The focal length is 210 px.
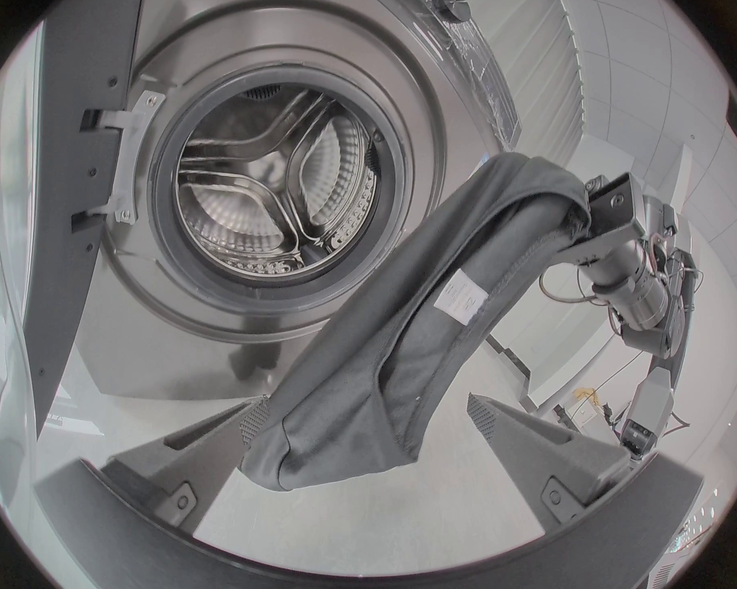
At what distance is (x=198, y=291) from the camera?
0.221 m

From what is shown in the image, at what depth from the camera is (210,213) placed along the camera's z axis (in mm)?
390

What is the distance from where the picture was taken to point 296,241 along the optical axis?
0.562 m

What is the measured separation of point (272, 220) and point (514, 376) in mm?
2346

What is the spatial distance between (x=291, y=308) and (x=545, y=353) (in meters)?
2.680

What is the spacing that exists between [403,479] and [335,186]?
2.757 ft

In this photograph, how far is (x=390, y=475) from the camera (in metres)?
0.464

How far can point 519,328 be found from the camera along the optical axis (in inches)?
79.01

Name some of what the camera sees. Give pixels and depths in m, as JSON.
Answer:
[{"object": "drum", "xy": [268, 193], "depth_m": 0.432}]

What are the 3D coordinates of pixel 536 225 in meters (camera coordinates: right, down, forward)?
(0.094, -0.039, 0.095)

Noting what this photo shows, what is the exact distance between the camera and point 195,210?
368 mm

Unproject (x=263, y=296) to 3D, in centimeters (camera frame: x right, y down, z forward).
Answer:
(-16.2, 0.3, 30.0)

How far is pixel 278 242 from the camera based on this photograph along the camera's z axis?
1.769 feet

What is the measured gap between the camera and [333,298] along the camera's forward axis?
0.359m

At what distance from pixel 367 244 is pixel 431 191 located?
136mm

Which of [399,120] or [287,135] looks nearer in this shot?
[399,120]

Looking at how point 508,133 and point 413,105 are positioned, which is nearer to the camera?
point 413,105

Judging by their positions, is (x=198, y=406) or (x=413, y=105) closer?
(x=413, y=105)
